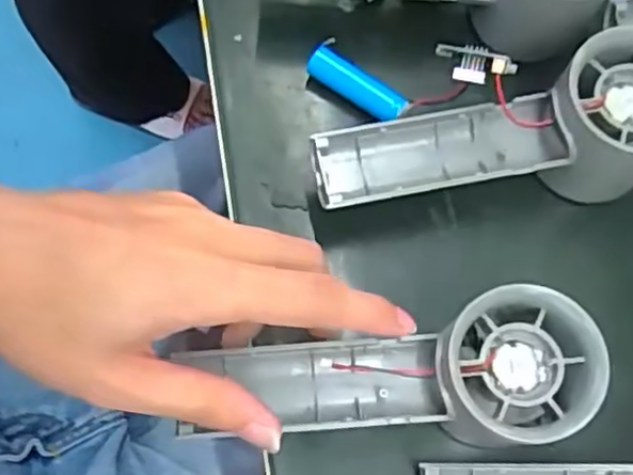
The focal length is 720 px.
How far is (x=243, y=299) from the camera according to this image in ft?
0.75

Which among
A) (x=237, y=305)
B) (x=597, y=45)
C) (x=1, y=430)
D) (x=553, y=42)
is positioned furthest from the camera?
(x=1, y=430)

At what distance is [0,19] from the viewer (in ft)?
4.01

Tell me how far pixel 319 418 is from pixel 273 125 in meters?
0.14

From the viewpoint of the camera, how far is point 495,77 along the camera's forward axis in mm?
313

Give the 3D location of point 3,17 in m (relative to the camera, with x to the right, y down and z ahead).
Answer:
(-0.530, -0.369, 1.220)

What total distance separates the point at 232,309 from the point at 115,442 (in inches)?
11.18

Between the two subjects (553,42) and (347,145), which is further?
(553,42)

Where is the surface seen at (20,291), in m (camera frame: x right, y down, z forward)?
(-0.092, 0.017, 0.219)

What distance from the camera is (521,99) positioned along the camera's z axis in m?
0.32

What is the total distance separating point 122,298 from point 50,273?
24mm

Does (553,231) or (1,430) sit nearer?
(553,231)

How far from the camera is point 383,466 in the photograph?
294mm

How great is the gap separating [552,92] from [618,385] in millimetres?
132

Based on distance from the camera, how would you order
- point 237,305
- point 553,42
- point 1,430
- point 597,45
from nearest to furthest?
1. point 237,305
2. point 597,45
3. point 553,42
4. point 1,430

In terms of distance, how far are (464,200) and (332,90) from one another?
0.08 metres

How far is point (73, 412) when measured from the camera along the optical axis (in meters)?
0.47

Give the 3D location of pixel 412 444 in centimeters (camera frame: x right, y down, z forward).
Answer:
(3.9, 8.6, 29.3)

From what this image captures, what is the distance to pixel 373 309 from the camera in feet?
0.83

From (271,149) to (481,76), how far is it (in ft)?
0.33

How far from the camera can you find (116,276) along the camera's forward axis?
8.62 inches

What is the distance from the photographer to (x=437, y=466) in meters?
0.28

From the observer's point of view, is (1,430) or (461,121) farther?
(1,430)
